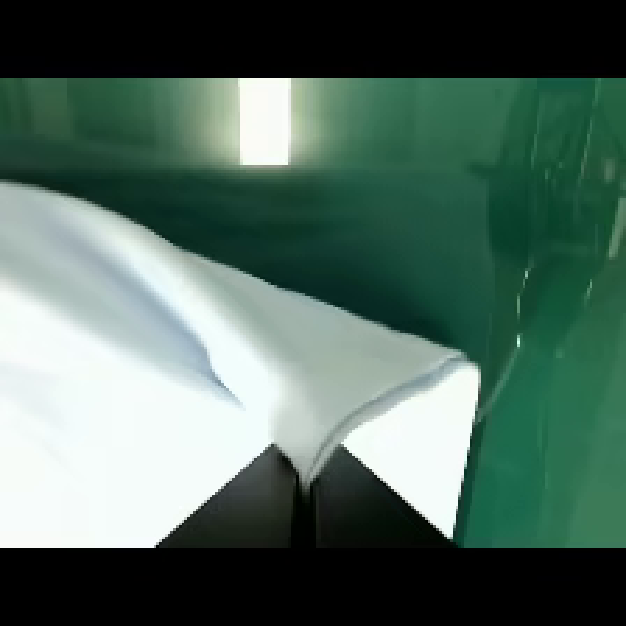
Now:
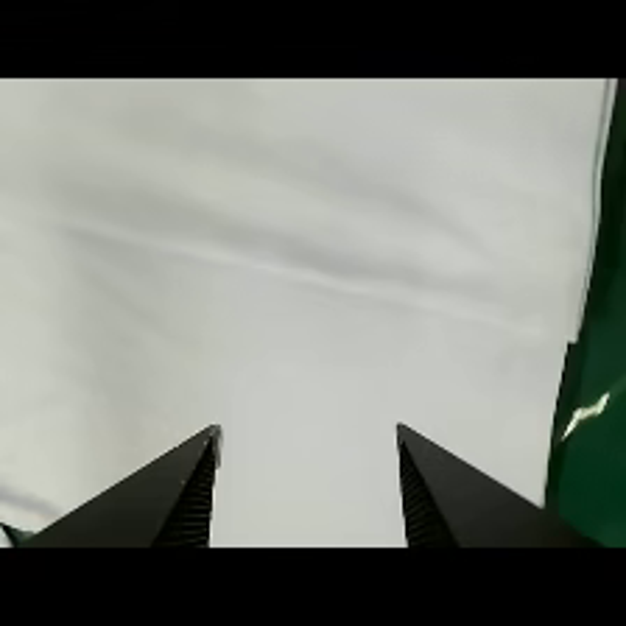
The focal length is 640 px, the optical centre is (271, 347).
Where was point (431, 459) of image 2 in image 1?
on the gripper
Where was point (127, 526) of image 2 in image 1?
on the gripper
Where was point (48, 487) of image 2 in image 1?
out of view
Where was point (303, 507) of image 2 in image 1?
out of view
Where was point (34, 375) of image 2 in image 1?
out of view
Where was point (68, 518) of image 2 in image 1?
on the gripper
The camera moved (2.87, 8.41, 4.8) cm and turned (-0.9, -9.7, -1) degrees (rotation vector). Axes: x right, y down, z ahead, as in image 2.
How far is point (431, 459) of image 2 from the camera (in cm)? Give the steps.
Match in image 1: it moves with the camera, so can't triangulate
Depth by eye ≈ 13.9 cm
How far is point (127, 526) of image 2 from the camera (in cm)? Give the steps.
Match in image 1: it moves with the camera, so can't triangulate
Depth by eye ≈ 11.0 cm
